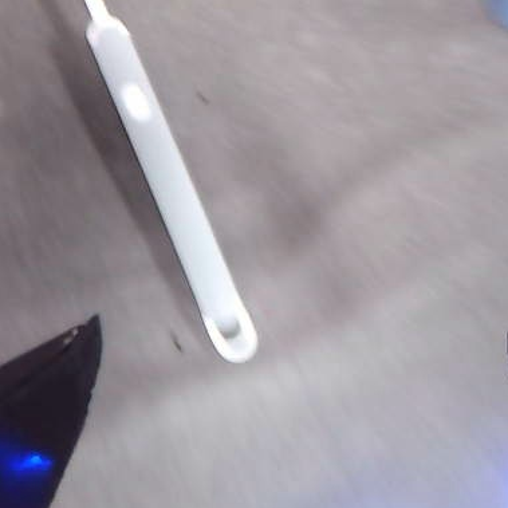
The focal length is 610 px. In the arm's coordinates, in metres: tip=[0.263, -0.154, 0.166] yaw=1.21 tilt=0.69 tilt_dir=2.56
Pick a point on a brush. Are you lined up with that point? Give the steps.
Brush: at (157, 160)
Spot straight below the gripper: (249, 376)
Gap right in the picture: about -0.046 m
Gap up in the picture: about 0.097 m
Picture right, in the arm's axes = (cos(yaw), sin(yaw)) = (cos(1.21), sin(1.21)) = (0.353, 0.936)
Picture up, in the arm's axes = (-sin(yaw), cos(yaw)) = (-0.936, 0.353)
Move = gap right * picture right + gap up * picture up = -0.046 * (0.353, 0.936) + 0.097 * (-0.936, 0.353) = (-0.107, -0.009) m
New position = tip + move = (0.263, -0.154) + (-0.107, -0.009) = (0.156, -0.163) m
Distance to move = sqrt((-0.107)^2 + (-0.009)^2) = 0.107 m
Lined up (within 0.02 m)? 0.107 >= 0.02, so no
